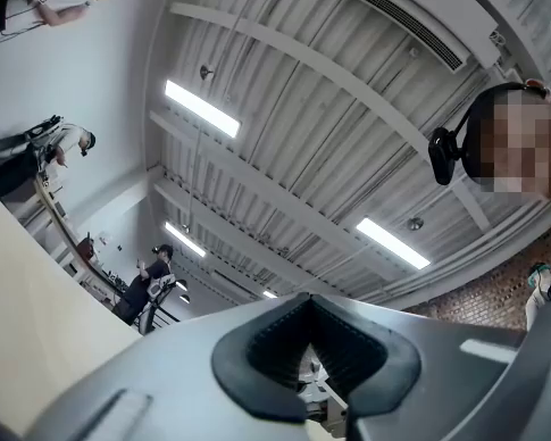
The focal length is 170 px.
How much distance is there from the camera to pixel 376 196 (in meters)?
2.091

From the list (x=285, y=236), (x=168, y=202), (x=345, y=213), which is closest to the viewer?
(x=345, y=213)

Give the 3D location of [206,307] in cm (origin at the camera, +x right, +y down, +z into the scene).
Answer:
(-217.0, 264.4, 492.1)

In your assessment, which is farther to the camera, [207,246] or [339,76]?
[207,246]

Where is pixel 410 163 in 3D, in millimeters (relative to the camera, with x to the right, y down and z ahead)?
(1630, -702, 1620)

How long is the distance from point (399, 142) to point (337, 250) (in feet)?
6.956

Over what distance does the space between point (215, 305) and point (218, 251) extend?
1.752 meters

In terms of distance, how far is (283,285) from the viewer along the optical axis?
4.582 metres

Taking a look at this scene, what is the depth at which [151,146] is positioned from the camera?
9.958ft

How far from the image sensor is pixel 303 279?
371.0 centimetres

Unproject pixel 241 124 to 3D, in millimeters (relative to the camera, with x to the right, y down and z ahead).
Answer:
(-381, -994, 1653)

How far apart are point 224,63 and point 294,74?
3.400 ft

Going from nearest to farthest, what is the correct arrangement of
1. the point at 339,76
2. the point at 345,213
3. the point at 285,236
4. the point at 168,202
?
the point at 339,76 < the point at 345,213 < the point at 285,236 < the point at 168,202

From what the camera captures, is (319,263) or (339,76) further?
(319,263)

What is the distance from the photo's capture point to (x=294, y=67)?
154.1 cm

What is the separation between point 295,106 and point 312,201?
1.392 metres

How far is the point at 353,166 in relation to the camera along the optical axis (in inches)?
78.13

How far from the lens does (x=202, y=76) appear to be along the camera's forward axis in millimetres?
1466

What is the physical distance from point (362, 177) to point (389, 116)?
0.873m

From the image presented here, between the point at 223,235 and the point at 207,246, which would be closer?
the point at 223,235

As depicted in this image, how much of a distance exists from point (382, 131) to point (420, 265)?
1.832 m

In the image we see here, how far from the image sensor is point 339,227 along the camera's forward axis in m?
2.661

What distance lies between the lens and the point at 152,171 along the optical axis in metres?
3.378
